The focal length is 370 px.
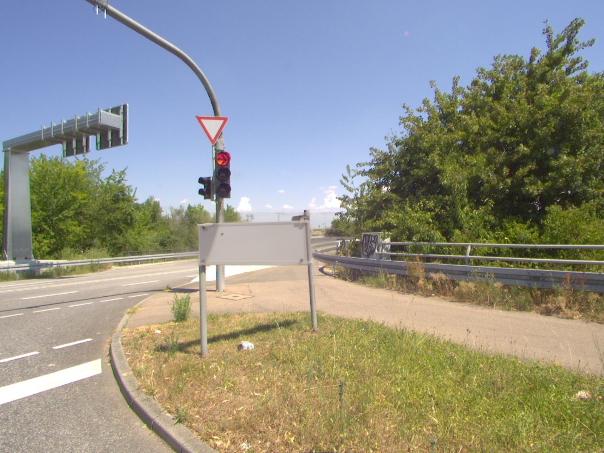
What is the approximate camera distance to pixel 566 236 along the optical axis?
724 centimetres

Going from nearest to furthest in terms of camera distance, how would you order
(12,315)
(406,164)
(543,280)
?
(543,280) → (12,315) → (406,164)

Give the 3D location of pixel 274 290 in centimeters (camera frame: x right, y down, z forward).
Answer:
(-69, 156, 936)

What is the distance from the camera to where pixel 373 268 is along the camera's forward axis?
32.0 ft

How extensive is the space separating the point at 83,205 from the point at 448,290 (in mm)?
34352

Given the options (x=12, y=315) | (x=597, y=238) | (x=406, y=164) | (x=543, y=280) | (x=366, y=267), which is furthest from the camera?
(x=406, y=164)

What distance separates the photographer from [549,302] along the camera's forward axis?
19.9 ft

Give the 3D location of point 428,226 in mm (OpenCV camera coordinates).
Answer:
(3330, -3, 9563)

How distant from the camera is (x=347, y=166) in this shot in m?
18.8

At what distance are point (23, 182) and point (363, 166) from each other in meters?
22.8

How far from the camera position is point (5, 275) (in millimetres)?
21415

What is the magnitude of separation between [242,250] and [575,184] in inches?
316

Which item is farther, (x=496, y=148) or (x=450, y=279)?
(x=496, y=148)

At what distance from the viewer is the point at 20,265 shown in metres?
22.0

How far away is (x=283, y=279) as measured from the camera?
1166 cm

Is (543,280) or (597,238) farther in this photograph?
(597,238)

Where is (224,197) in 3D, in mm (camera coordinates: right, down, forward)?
(-1946, -711, 9551)

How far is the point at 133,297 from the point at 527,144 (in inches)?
428

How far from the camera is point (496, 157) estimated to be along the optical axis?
28.6 feet

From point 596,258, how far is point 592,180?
455 centimetres

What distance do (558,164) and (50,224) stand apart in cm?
3370

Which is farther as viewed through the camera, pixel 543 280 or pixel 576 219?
pixel 576 219

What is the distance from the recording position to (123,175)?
3472 centimetres
